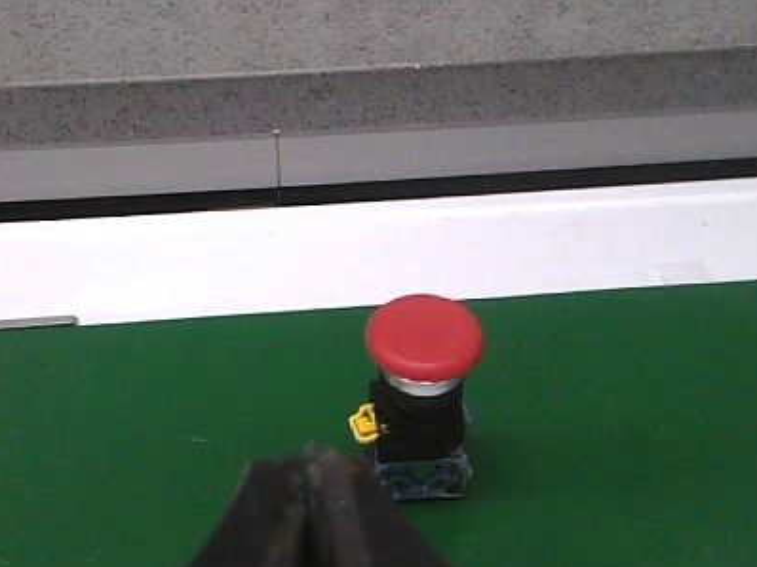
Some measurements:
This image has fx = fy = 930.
How much jaw opening does the red button require? Report lengths in inches. Leave out the unit.
1.5
Of the green conveyor belt and the red button, which sits deeper in the scene?
green conveyor belt
Tell me how far it is between the red button located at 423,337 and the green conveyor belt located at 685,438. Report lengths in inches. Leave out the unit.
5.0
